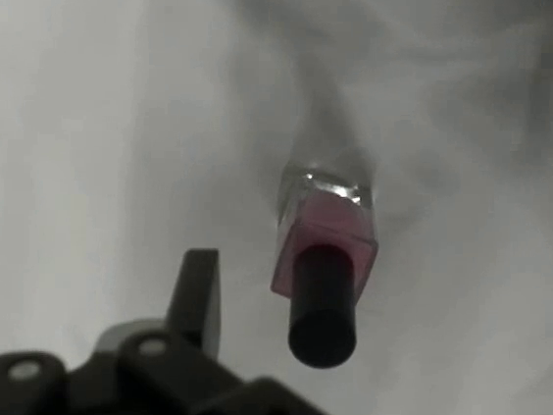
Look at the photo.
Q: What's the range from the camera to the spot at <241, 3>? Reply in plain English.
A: The spot at <241, 3> has a depth from the camera of 22.5 cm.
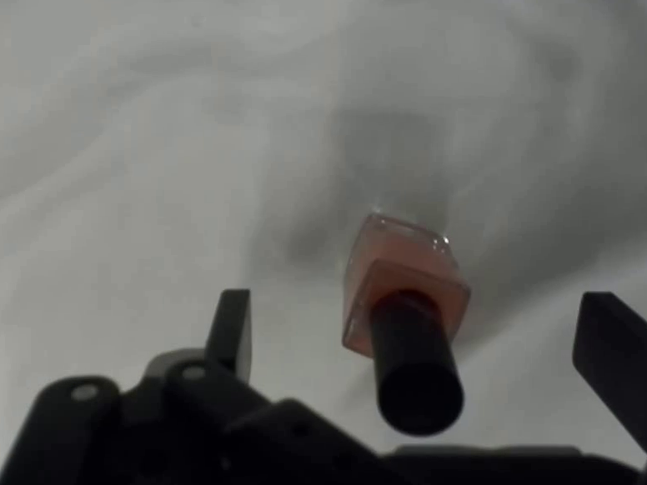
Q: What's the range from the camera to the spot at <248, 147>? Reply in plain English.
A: The spot at <248, 147> has a depth from the camera of 19.0 cm.
